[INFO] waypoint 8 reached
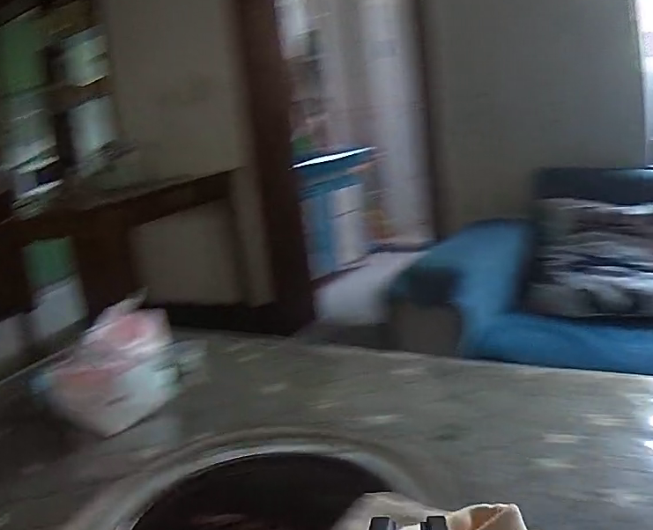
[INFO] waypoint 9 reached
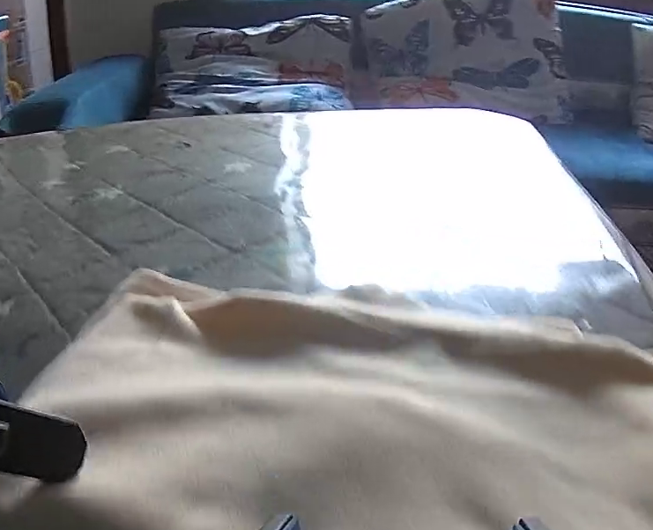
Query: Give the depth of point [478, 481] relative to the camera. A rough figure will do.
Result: approx. 0.2 metres
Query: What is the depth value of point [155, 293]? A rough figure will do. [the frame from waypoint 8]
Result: approx. 2.9 metres
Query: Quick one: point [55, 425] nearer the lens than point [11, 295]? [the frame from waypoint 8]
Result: yes
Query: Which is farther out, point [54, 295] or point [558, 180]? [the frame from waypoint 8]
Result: point [54, 295]
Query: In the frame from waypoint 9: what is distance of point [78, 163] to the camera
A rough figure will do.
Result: approx. 0.6 metres
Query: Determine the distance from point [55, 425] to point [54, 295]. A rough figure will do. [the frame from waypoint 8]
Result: approx. 3.4 metres
